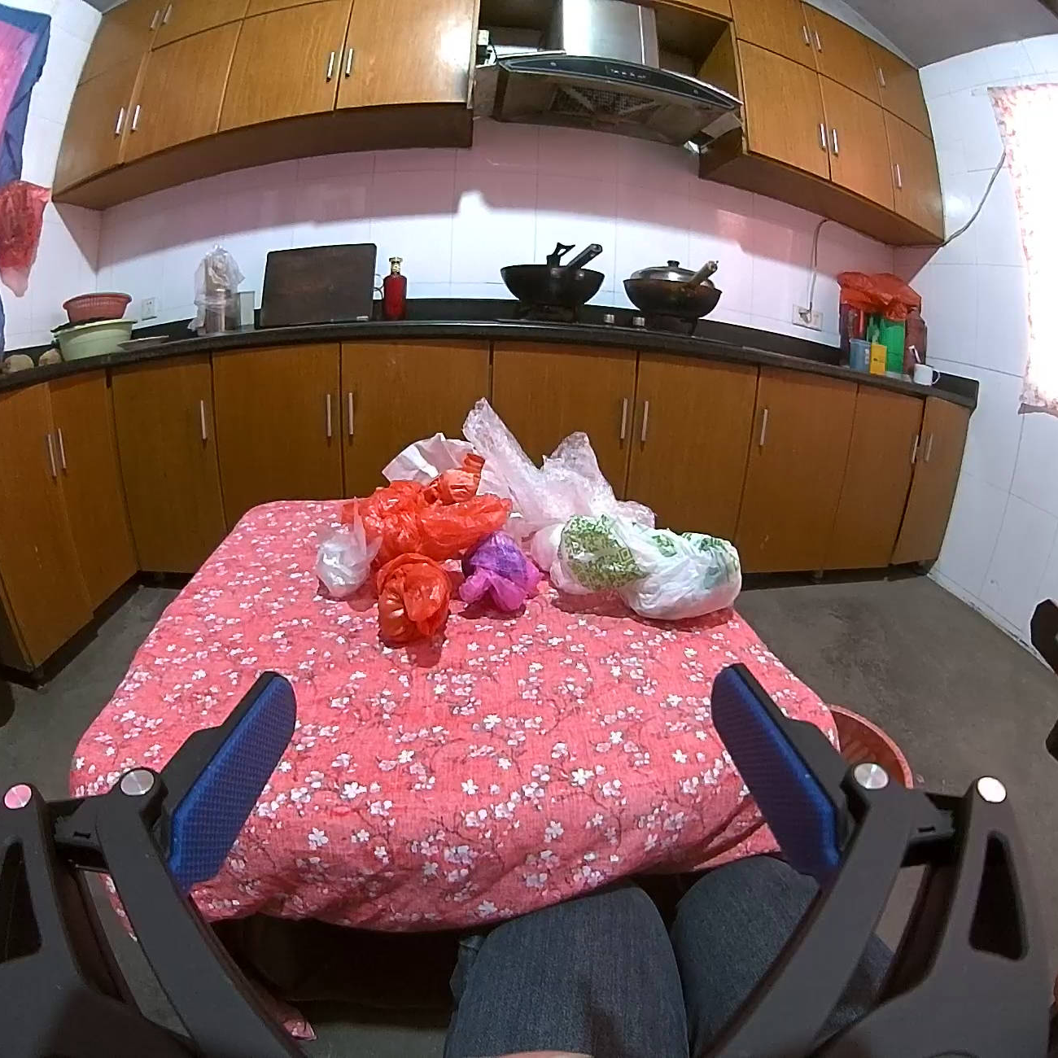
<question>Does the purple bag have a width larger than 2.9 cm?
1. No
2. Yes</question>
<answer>2</answer>
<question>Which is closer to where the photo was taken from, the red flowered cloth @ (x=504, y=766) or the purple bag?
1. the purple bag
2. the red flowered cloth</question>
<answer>2</answer>
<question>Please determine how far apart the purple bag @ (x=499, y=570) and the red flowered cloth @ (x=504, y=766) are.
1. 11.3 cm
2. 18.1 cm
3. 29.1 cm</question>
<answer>2</answer>
